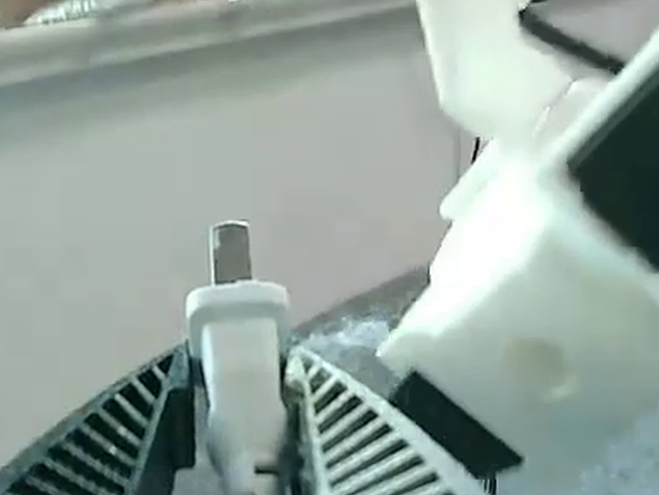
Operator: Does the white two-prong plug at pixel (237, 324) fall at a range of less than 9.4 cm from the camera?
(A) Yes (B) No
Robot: B
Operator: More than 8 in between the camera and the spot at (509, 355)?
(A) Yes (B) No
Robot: B
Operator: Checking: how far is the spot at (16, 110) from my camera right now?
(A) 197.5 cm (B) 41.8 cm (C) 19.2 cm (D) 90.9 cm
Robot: B
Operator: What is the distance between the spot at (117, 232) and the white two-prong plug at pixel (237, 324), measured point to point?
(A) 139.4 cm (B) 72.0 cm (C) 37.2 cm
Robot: C
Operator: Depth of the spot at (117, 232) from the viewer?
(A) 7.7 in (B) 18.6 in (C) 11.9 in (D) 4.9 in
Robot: B
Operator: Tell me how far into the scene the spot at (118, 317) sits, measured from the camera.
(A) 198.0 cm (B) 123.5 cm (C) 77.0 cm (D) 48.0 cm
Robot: D
